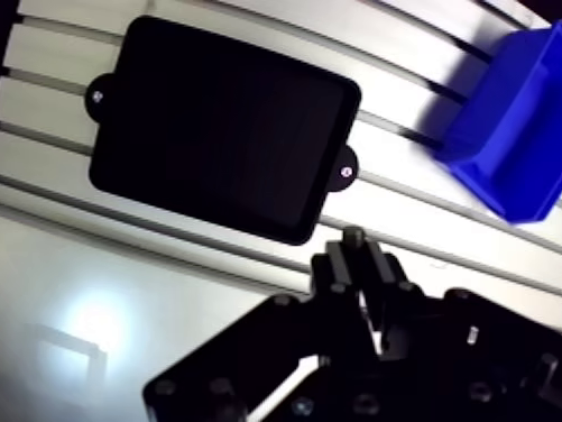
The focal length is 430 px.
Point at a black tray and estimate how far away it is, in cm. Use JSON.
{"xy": [219, 128], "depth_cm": 34.3}
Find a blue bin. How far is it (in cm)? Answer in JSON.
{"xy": [526, 122], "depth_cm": 38.0}
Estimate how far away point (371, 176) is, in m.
0.388
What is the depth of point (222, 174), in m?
0.355
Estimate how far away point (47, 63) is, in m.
0.321
